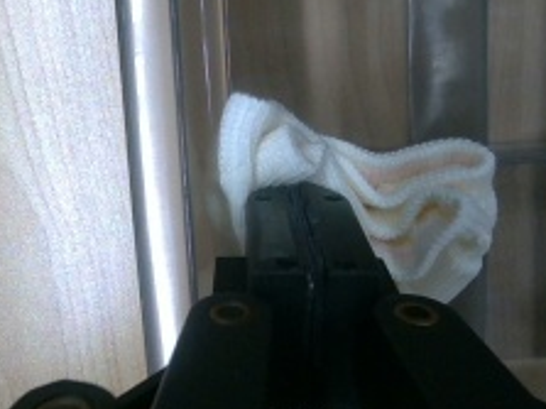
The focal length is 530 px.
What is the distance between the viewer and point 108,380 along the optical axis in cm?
17.0

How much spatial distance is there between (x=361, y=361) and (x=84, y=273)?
11.1 cm

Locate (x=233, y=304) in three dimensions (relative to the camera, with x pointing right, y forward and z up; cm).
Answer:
(-0.6, 7.5, -1.4)

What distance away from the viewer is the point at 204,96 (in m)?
0.159

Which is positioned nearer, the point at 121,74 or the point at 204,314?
the point at 204,314

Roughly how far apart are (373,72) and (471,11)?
0.111 feet

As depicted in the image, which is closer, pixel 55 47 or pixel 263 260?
pixel 263 260

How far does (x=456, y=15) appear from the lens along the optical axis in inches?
6.33

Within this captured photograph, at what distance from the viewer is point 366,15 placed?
159 mm

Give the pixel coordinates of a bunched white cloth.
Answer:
[419, 199]

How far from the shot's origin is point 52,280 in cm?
16.3

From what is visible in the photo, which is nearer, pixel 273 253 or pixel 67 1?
pixel 273 253

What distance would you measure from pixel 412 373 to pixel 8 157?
139mm

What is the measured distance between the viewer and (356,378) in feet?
0.271

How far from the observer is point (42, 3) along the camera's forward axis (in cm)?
15.0

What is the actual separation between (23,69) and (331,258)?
0.386 ft

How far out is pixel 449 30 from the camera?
0.161 m

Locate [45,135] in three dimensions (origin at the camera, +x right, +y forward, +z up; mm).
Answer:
(-69, 156, 21)
